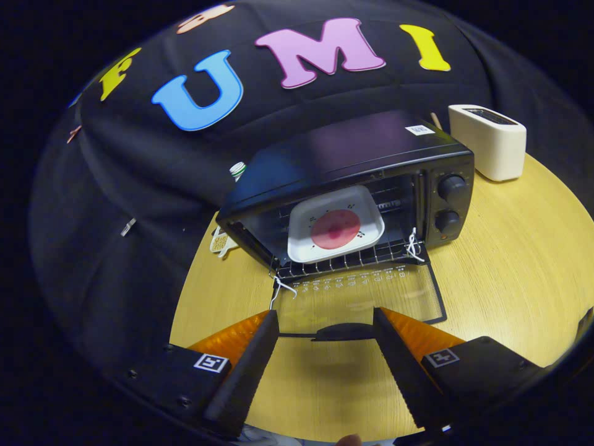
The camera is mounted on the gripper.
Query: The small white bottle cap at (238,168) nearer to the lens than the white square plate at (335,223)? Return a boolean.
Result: False
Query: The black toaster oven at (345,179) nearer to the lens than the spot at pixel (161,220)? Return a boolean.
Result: True
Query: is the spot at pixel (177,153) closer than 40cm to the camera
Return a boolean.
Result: False
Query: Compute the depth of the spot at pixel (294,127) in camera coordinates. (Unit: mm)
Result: 639mm
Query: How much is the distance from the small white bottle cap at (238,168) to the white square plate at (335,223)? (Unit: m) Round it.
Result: 0.28m
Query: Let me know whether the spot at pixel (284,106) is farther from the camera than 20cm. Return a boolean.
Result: True
